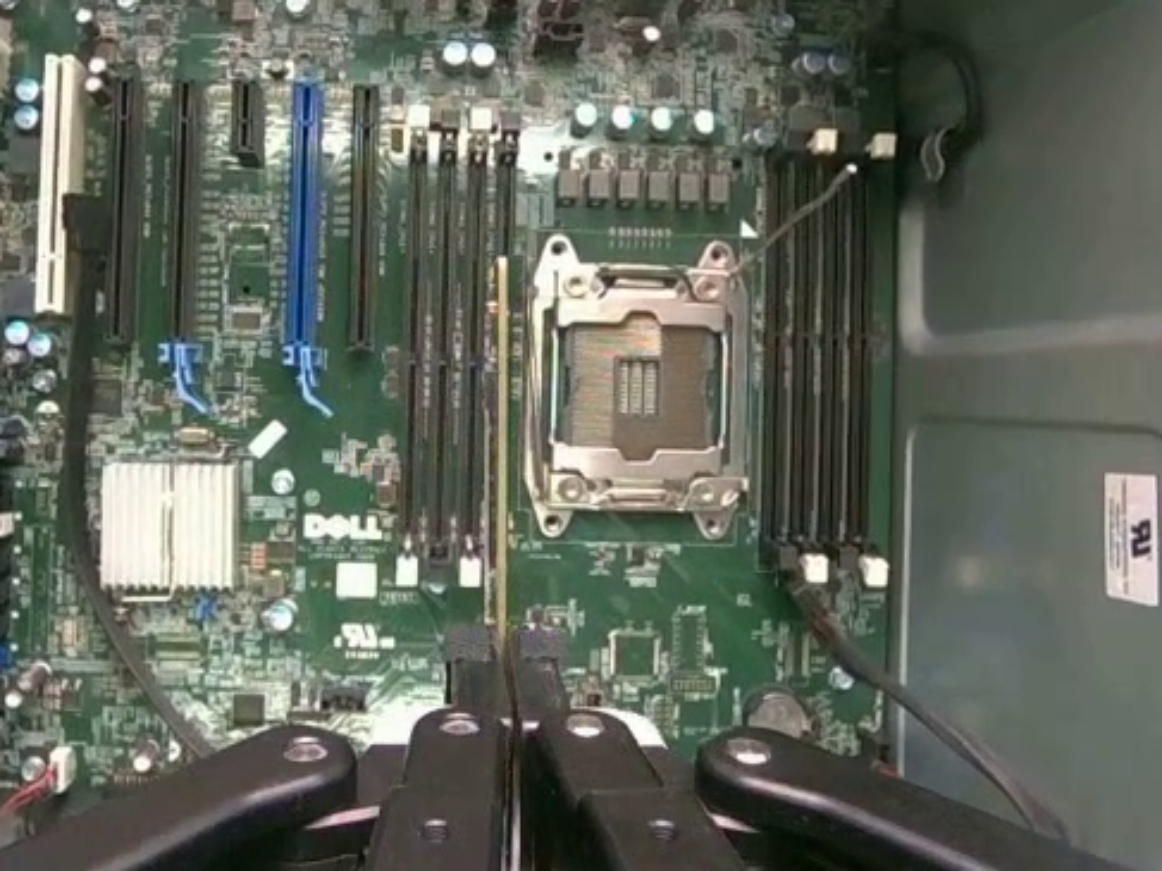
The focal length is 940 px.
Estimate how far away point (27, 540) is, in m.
0.320
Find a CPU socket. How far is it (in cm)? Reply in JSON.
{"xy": [633, 428], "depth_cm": 32.4}
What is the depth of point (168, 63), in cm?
32.5
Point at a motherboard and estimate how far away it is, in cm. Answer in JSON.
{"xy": [471, 347], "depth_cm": 32.3}
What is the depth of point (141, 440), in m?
0.322
